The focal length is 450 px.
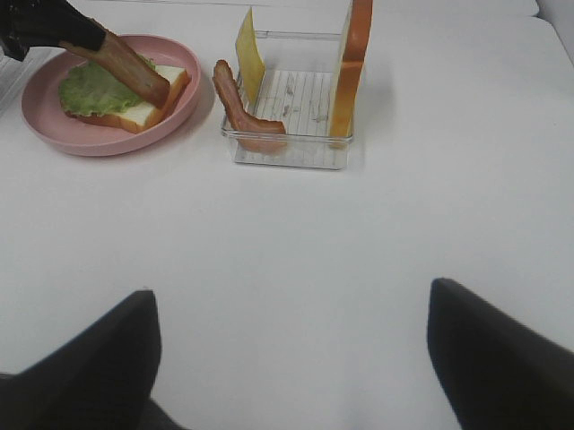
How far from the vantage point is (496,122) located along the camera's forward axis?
0.508 m

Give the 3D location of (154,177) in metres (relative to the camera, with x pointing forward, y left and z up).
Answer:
(0.467, 0.138, 0.022)

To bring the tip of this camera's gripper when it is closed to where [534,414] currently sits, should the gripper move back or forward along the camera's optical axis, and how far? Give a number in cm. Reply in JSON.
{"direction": "back", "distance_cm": 4.5}

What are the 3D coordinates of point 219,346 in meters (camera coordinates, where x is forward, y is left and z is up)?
(0.351, 0.053, -0.115)

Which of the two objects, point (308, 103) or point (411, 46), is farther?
point (411, 46)

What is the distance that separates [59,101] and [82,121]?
1.92 inches

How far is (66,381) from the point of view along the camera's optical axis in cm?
7.5

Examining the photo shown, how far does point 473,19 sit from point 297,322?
524mm

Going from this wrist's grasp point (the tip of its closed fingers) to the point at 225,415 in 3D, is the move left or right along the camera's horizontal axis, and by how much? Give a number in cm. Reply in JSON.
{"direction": "left", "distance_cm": 4.4}

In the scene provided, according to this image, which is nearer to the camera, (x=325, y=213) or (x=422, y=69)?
(x=325, y=213)

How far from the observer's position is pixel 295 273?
0.390m

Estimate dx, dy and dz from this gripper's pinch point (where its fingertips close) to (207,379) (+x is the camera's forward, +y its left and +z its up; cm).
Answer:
(21.5, 6.0, -10.3)

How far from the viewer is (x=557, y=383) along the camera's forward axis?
0.070 m

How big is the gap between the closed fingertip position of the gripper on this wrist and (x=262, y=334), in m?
0.248

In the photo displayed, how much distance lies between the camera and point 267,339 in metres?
0.353

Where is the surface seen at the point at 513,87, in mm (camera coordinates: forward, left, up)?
(547, -273, 135)

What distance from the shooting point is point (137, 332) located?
10.3 centimetres

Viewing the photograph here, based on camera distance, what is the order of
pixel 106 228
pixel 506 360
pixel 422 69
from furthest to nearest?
1. pixel 422 69
2. pixel 106 228
3. pixel 506 360

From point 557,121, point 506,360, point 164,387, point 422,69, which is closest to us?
point 506,360

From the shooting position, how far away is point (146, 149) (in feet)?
1.622

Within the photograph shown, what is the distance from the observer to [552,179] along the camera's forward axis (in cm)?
45.2

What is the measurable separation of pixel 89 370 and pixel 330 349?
288 millimetres

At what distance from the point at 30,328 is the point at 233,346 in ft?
0.545

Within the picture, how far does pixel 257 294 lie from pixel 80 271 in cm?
15.9

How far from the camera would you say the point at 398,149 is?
0.485m

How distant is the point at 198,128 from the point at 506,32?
17.37 inches
